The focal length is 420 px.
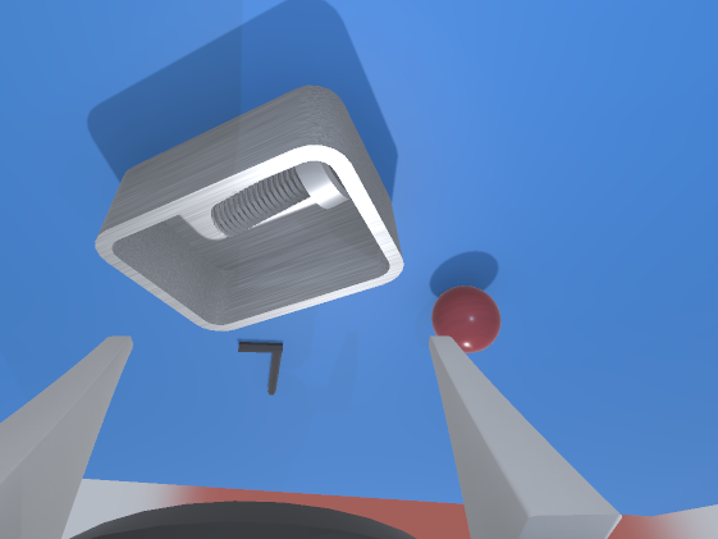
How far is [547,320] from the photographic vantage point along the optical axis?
12.19 inches

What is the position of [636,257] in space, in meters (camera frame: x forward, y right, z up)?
(0.259, 0.163, 0.007)

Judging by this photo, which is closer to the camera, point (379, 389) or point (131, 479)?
point (379, 389)

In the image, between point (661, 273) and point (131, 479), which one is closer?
point (661, 273)

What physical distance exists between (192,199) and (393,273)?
8.9cm

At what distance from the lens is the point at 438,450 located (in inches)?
21.78

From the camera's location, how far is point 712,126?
187 mm

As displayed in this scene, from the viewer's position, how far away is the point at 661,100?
0.174 m

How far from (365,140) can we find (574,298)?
195 millimetres

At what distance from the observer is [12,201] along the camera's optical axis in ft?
0.592

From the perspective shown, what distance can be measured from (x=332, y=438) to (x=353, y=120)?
408 mm

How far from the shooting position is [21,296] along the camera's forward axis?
23.5cm

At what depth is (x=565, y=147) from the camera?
18.8 centimetres

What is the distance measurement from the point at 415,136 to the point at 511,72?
4.2 centimetres

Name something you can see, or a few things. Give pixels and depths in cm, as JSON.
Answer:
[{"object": "bolt", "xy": [279, 196], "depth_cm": 16.3}, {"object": "ball", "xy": [467, 318], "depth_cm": 23.9}, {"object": "tray", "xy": [270, 251], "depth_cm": 22.0}, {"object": "hex key", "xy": [274, 359], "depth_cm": 30.9}]

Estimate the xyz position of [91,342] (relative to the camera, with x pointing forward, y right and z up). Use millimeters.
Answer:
(282, -187, -51)

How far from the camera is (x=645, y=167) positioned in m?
0.202
